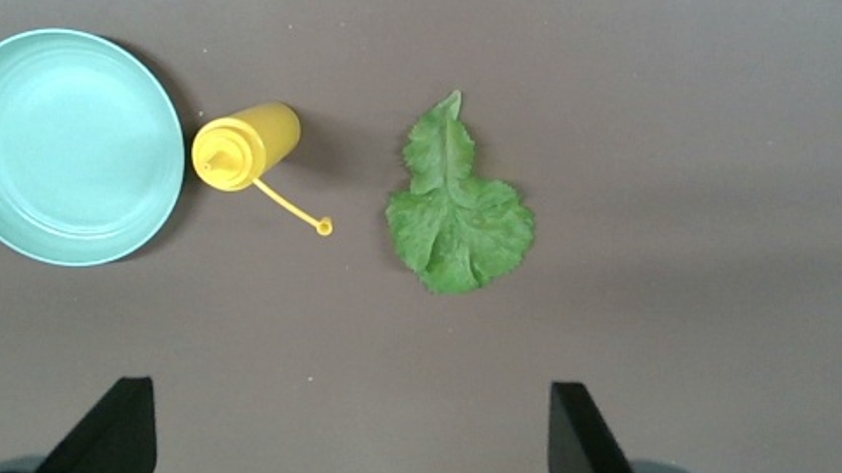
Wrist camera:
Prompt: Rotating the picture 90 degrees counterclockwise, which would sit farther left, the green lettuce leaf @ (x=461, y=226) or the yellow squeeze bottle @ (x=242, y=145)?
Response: the yellow squeeze bottle

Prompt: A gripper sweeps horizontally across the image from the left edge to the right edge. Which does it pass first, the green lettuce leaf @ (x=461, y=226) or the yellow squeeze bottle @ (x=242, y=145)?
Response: the yellow squeeze bottle

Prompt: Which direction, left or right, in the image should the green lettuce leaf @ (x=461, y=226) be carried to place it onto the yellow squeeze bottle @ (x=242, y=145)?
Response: left

